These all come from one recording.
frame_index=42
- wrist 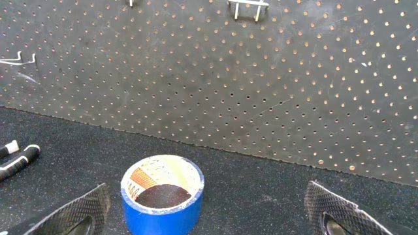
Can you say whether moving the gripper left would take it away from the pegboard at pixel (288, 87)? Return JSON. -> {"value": true}
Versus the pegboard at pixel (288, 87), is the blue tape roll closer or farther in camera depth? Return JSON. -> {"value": "closer"}
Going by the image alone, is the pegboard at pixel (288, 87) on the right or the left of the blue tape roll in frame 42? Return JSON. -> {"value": "right"}
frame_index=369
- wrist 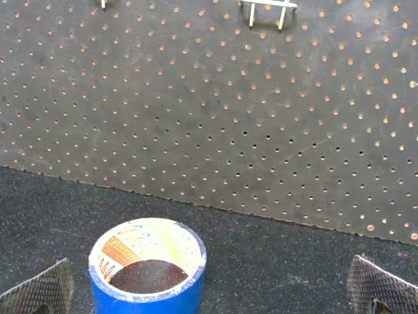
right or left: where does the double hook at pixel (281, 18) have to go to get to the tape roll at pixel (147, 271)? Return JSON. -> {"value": "left"}
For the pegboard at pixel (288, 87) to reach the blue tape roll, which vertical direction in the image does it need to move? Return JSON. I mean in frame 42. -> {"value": "down"}
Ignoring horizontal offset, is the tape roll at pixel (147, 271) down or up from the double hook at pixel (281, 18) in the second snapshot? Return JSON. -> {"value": "down"}
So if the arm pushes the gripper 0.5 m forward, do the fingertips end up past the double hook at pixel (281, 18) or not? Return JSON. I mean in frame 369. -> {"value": true}
